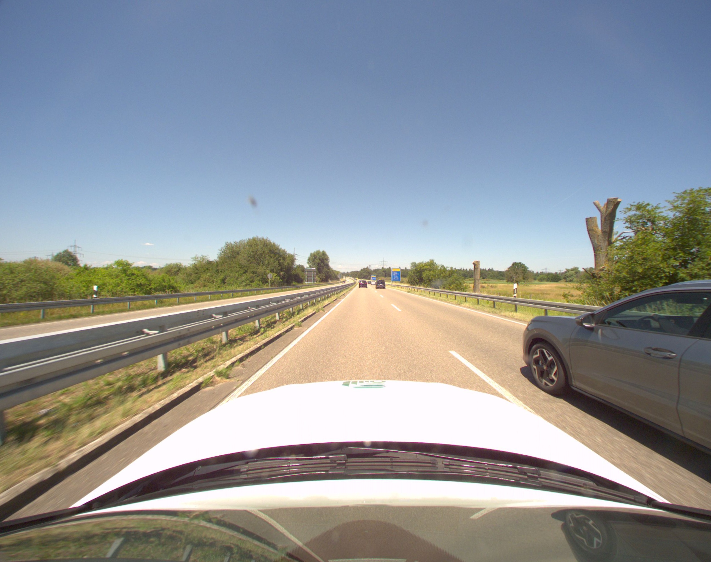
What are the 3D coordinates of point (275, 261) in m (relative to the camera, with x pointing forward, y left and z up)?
(51.56, 16.54, 3.37)

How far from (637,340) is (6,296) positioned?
21559mm

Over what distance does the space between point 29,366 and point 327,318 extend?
29.0 ft

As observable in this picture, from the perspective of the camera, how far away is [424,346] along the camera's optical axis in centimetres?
609

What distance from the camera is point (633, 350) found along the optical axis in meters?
2.47

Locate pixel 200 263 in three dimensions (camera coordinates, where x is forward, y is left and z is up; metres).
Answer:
(52.50, 31.61, 3.22)

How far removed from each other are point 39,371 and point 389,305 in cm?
1482

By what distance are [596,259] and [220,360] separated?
1872 cm

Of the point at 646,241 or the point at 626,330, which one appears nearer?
the point at 626,330

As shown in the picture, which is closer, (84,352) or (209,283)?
(84,352)

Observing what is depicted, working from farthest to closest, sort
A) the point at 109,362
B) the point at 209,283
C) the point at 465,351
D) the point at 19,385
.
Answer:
1. the point at 209,283
2. the point at 465,351
3. the point at 109,362
4. the point at 19,385

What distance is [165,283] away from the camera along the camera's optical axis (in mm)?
22803

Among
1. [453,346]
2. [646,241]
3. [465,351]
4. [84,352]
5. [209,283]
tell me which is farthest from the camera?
[209,283]

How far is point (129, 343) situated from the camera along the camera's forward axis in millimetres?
3448

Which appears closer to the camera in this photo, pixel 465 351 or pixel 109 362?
pixel 109 362

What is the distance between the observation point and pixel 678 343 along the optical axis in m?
2.10

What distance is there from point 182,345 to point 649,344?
19.2 feet

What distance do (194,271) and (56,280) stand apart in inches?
1402

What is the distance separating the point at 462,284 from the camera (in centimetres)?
3868

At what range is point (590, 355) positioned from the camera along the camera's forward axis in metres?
2.94

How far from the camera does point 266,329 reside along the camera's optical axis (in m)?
7.98

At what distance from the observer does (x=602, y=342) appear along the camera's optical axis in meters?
2.71

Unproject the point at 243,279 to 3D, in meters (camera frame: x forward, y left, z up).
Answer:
(38.37, 16.81, 0.05)
